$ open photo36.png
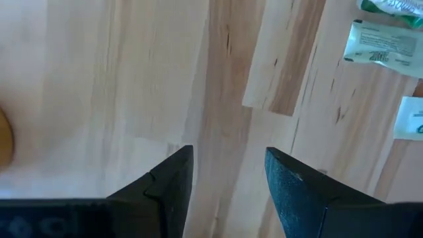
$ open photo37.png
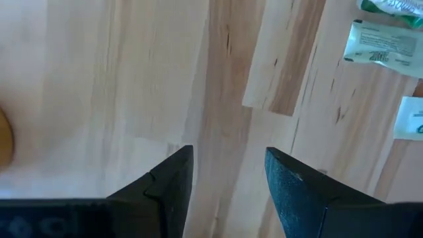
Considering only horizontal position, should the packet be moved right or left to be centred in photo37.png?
left
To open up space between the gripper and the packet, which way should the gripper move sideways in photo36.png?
left
